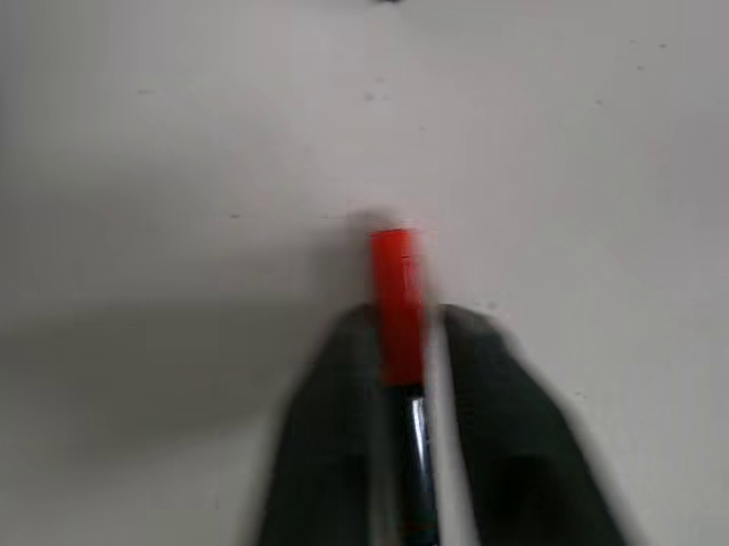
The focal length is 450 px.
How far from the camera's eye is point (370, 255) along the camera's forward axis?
0.106 m

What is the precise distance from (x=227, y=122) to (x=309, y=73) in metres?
0.022

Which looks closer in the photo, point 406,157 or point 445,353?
point 445,353

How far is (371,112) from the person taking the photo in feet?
0.346

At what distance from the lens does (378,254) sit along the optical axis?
0.339 ft

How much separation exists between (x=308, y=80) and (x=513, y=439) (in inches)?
3.39

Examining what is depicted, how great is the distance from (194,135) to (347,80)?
0.123 feet

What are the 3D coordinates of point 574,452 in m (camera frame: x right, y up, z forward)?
(0.030, -0.025, 0.063)

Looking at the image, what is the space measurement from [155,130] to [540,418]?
96 millimetres

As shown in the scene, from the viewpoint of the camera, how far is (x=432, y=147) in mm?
108

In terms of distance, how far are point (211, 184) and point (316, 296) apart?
3.5cm

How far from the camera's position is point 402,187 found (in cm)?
10.7

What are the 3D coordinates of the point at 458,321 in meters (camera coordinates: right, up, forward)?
(0.018, -0.009, 0.086)

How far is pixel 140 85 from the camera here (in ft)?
0.320

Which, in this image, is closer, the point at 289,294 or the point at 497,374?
the point at 497,374

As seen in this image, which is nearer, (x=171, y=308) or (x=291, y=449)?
(x=291, y=449)

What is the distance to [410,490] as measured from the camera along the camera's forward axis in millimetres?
97

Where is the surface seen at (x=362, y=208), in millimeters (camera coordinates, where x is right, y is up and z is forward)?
(0, 16, 106)

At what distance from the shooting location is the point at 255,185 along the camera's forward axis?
102 mm

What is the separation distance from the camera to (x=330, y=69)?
10.3 centimetres
